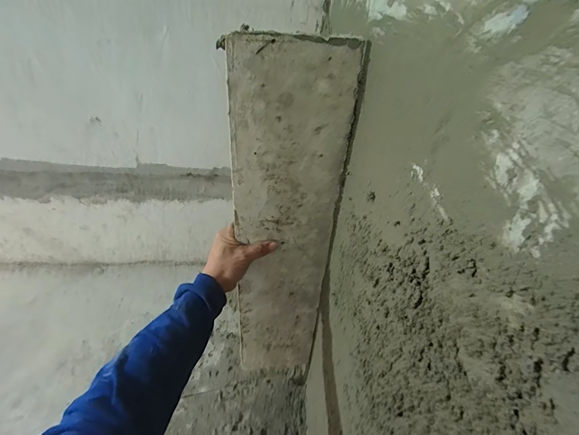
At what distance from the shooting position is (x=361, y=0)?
40.2cm

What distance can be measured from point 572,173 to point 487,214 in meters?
0.048

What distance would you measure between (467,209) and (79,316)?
41.14 inches

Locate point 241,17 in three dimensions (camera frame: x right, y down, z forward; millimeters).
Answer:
(-90, -373, 602)

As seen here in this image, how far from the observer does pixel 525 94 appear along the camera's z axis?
0.150 metres

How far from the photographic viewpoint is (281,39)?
344 mm

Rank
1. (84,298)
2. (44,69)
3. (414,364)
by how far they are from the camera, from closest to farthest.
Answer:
1. (414,364)
2. (44,69)
3. (84,298)

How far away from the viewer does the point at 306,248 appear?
54.1 cm

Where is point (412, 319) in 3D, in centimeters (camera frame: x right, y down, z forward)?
(9.4, 7.7, 24.5)

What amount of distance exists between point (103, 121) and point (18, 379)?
2.053 feet

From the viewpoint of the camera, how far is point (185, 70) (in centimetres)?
65.7

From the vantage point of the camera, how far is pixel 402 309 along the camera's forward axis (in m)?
0.262

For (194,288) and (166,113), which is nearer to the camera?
(194,288)

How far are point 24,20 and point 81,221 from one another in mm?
499

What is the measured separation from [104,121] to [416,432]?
0.805 m

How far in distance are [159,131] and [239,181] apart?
0.413 meters

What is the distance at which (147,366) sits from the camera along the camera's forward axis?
0.373m

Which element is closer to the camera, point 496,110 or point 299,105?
point 496,110

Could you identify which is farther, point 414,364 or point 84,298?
point 84,298

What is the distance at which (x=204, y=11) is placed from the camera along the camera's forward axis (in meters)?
0.591

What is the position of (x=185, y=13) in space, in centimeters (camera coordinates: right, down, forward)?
(-19.1, -37.3, 59.2)

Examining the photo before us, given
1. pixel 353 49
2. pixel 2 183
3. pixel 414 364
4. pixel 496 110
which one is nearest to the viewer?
pixel 496 110

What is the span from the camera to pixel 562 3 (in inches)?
5.21
